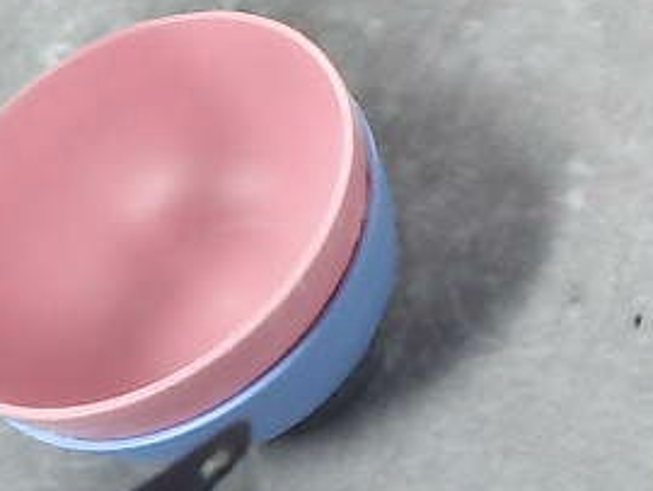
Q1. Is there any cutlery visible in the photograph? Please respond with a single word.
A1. No

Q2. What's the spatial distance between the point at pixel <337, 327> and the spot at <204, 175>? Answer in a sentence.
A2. The point at pixel <337, 327> and the spot at <204, 175> are 12.5 cm apart.

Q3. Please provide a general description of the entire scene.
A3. A pink bowl is nested inside a blue bowl on a mottled grey surface. A soft, dark shadow falls to the right of the bowls, and a dark gripper finger extends into view at the bottom edge.

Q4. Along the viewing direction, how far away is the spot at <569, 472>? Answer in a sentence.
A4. Seen from the camera, the spot at <569, 472> lies at a depth of 33.8 cm.

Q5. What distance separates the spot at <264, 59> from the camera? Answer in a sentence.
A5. The camera sees the spot at <264, 59> at a depth of 36.6 cm.

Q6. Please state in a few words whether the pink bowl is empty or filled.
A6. It is empty.

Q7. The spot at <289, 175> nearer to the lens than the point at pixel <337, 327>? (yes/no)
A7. no

